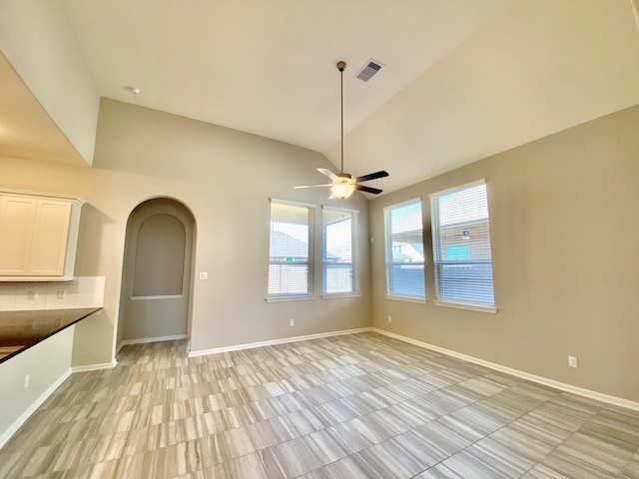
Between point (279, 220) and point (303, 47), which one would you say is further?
point (279, 220)

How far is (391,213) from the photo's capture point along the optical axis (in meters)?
5.92

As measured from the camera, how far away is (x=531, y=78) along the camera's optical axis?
2955mm

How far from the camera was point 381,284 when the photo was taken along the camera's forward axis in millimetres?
5980

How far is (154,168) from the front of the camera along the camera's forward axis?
428cm

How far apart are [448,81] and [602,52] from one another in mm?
1384

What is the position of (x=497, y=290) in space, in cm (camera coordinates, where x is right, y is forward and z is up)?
(265, 386, -76)

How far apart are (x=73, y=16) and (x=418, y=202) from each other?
543 cm

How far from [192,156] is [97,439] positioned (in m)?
3.96

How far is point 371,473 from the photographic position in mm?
1860

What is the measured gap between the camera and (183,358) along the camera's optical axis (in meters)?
4.20

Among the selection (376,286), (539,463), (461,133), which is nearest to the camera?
(539,463)

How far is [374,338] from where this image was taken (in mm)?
5465

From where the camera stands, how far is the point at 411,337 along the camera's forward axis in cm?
518

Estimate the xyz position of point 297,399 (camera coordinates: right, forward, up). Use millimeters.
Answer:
(-254, 2941, -1813)

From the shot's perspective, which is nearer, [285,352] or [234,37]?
[234,37]

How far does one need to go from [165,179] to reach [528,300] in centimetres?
578

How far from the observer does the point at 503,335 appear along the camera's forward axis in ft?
12.4

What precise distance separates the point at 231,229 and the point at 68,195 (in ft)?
7.34

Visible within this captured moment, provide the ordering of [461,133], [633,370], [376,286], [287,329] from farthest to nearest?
[376,286] > [287,329] > [461,133] > [633,370]

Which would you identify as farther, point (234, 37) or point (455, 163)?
point (455, 163)

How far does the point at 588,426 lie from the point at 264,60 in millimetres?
5140

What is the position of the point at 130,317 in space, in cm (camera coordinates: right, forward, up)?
(-369, 507, -153)
